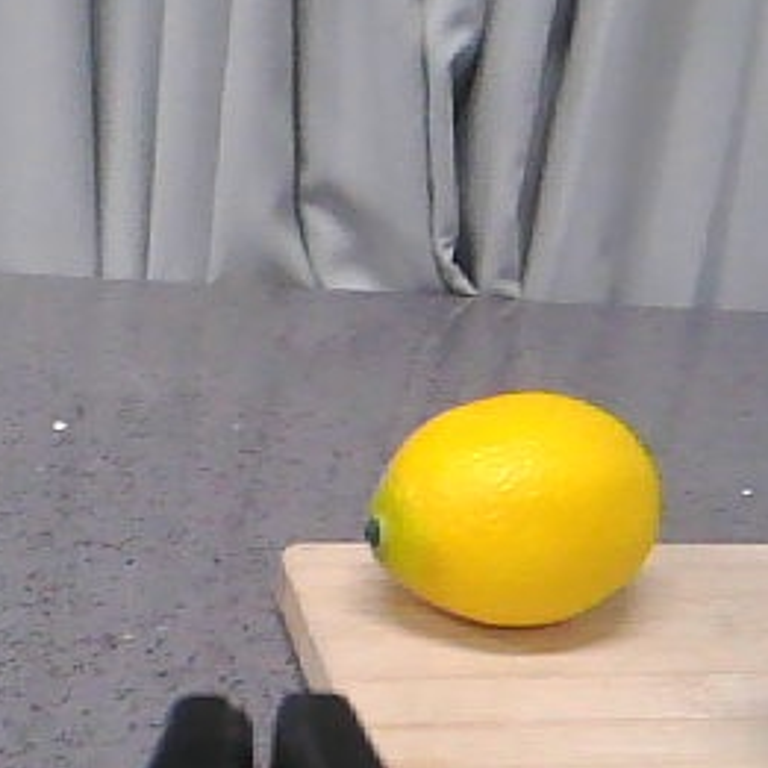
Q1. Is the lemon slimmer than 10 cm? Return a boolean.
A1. True

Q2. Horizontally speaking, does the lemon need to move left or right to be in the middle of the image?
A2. Left

